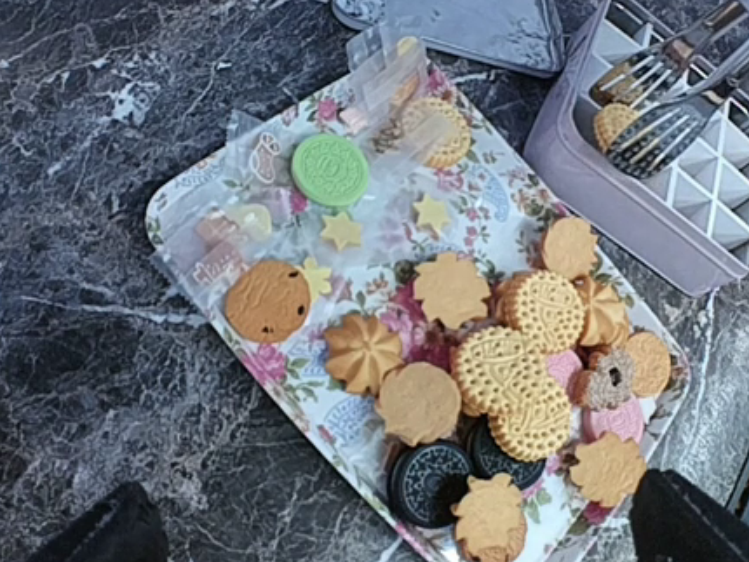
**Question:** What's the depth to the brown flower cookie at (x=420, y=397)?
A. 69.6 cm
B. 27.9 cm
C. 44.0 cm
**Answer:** B

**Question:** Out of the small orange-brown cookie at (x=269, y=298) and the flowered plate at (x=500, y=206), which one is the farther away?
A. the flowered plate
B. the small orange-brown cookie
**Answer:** A

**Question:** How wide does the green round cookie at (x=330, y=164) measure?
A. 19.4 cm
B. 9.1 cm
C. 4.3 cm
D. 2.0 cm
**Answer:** C

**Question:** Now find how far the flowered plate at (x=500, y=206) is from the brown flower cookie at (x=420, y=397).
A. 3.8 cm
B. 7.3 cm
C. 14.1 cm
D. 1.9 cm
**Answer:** C

